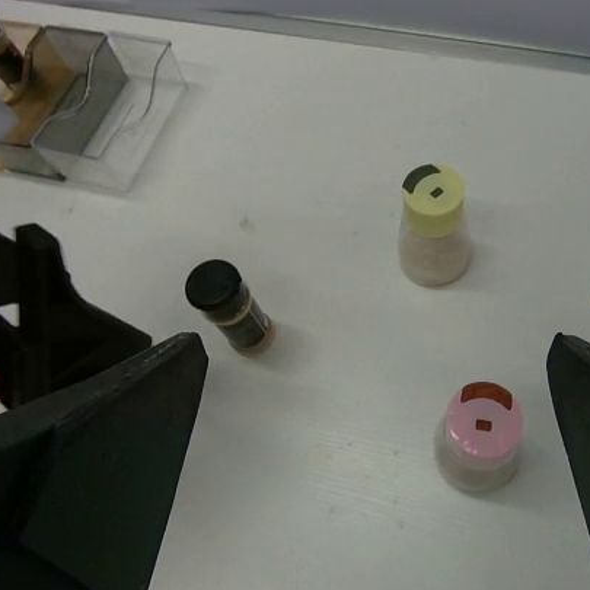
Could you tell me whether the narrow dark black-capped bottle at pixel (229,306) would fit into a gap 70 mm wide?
yes
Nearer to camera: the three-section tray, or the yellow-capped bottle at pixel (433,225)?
yellow-capped bottle
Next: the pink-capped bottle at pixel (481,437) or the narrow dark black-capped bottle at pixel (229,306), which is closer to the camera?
pink-capped bottle
